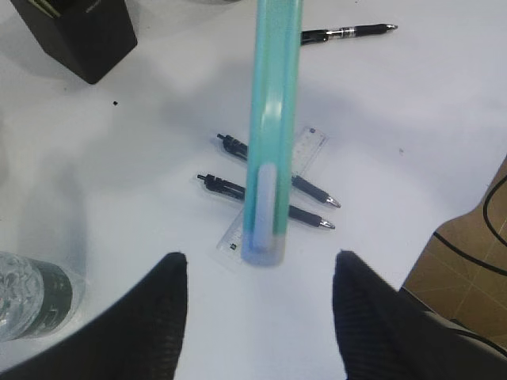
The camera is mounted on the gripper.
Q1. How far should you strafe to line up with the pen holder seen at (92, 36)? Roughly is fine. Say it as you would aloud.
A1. Left by one hundred fifty-nine millimetres

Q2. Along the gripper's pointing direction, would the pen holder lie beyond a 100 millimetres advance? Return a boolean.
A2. True

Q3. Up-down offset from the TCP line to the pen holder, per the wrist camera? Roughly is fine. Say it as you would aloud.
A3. Up by sixty-four millimetres

